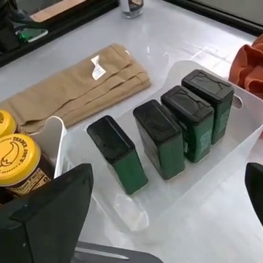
How much more must the gripper move forward for its fingers to be level with the folded tan cloth @ 82,84? About 33.6 centimetres.
Where does the folded tan cloth @ 82,84 sit laterally compared with the fingertips? From here, 12.9 centimetres left.
